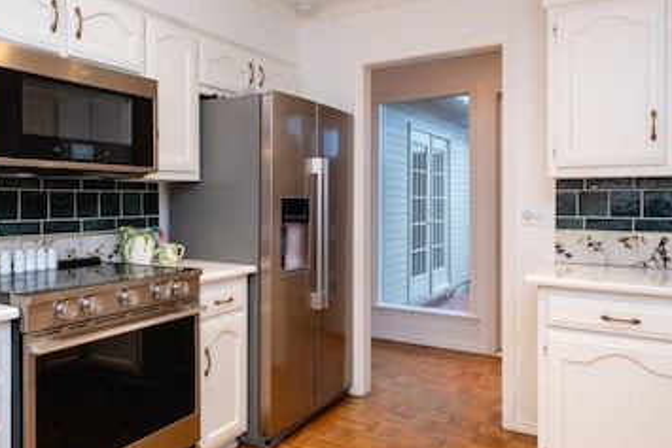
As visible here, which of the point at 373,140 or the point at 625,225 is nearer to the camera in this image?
the point at 625,225

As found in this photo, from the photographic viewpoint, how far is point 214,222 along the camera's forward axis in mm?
2909

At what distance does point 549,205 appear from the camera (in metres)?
3.06

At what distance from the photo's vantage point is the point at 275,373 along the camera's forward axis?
9.37ft

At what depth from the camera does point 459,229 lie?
20.4 ft

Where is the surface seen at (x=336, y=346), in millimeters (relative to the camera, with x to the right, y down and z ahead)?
(-13, 711, 3368)

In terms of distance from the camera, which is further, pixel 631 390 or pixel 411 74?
pixel 411 74

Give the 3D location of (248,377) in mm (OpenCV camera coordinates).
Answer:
(-442, 760, 2845)

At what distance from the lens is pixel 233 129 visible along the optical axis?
2840 millimetres

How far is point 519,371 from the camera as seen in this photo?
315 cm

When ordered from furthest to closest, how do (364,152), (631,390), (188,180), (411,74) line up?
(411,74) → (364,152) → (188,180) → (631,390)

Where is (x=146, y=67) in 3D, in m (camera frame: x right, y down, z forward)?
(-0.87, -0.72, 2.53)

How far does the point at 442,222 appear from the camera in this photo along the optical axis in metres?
5.96

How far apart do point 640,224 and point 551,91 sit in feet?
2.53

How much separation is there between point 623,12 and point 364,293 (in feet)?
6.66

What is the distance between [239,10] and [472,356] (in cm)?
316

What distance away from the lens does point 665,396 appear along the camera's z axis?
2254 mm

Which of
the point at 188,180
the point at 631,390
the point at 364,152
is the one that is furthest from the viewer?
the point at 364,152

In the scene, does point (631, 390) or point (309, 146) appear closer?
point (631, 390)

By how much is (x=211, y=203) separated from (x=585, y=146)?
1.79m

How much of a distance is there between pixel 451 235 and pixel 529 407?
3079mm

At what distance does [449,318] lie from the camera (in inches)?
192

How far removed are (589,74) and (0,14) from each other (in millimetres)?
2440
